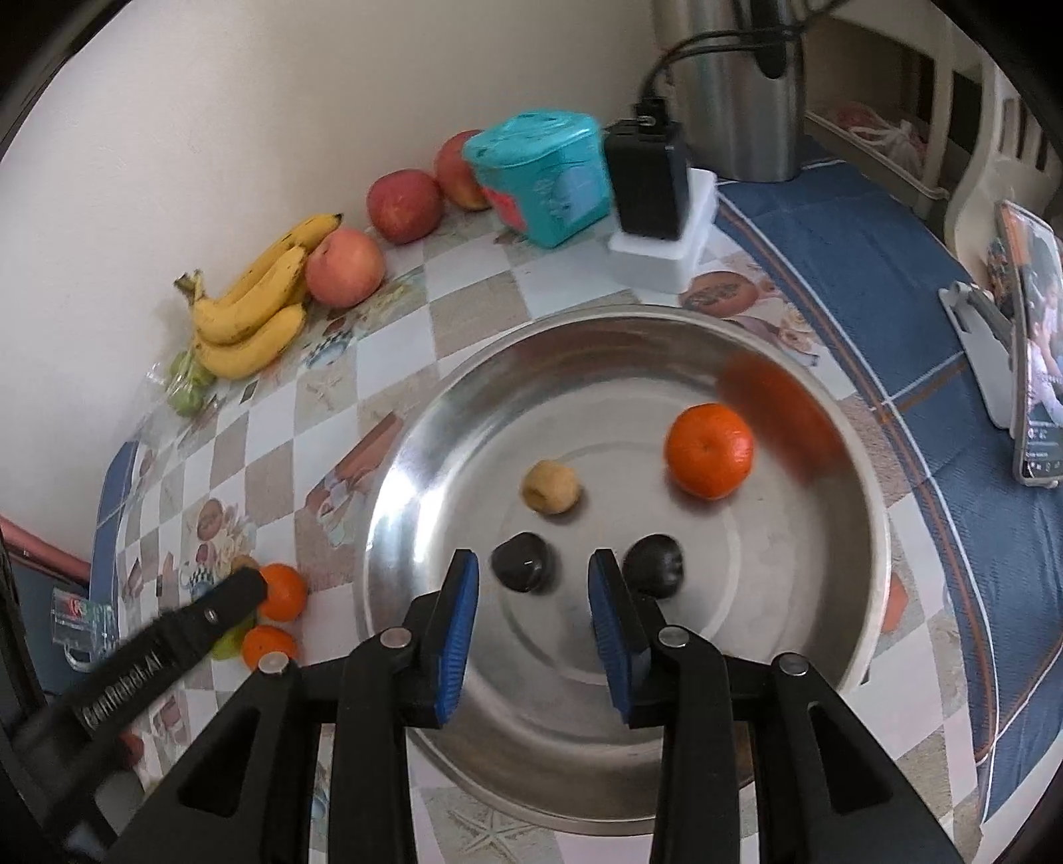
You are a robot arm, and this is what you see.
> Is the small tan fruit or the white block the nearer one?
The small tan fruit.
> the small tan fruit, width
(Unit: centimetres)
Roughly 3 centimeters.
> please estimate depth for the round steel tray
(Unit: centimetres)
Roughly 21 centimeters.
